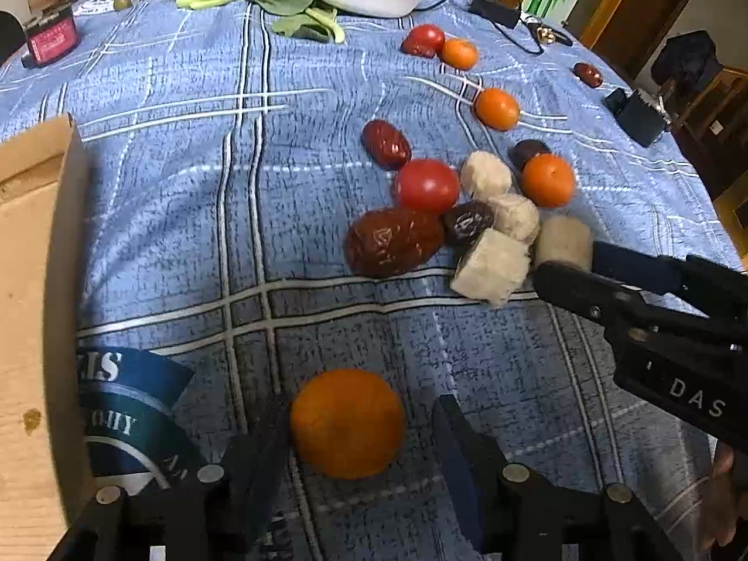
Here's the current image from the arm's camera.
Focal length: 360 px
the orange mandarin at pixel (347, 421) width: 36 mm
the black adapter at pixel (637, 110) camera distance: 275 mm
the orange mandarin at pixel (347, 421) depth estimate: 103 mm
